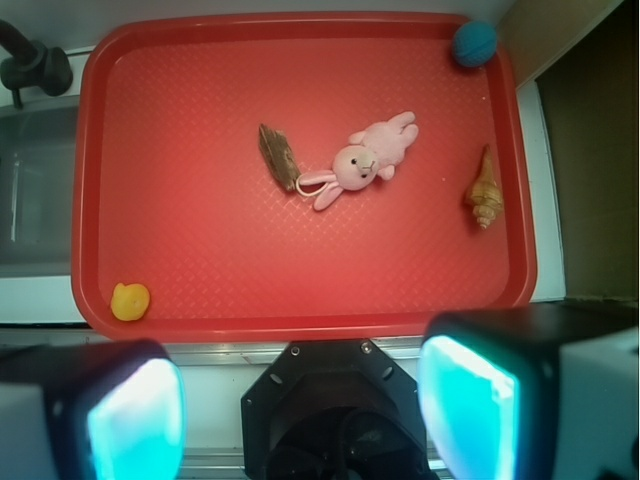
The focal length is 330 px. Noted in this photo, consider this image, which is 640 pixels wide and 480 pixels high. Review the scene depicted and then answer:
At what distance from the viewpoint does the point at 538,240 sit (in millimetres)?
304

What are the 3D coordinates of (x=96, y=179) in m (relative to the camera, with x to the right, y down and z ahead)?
(-0.198, -0.062, 0.305)

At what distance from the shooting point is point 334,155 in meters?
0.307

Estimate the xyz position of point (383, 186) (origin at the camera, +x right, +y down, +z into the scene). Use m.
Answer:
(0.074, -0.054, 0.305)

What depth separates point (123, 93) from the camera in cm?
31.4

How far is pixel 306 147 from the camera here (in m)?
0.308

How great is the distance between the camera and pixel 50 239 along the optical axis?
0.312m

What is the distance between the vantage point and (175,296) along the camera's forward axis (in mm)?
297

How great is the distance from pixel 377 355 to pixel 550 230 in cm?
21.1

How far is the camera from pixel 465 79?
0.312 metres

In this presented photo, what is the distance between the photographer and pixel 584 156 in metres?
0.270

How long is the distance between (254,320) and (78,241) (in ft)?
0.578

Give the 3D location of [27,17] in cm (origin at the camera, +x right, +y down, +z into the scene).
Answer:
(-26.7, -21.9, 27.5)

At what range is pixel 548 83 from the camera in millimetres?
300

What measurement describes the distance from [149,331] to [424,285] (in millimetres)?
248

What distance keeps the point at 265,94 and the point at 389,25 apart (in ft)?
0.451

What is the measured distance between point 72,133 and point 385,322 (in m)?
0.357
